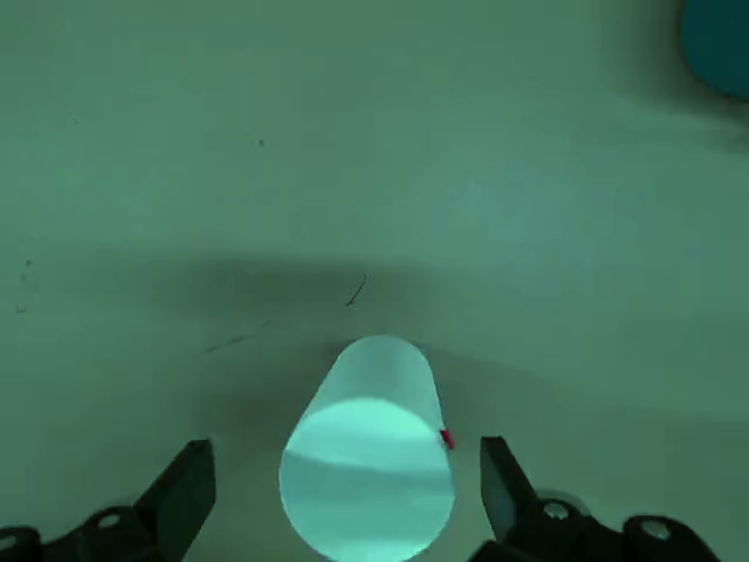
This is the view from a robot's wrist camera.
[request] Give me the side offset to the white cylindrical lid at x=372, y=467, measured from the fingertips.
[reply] Right by 8 millimeters
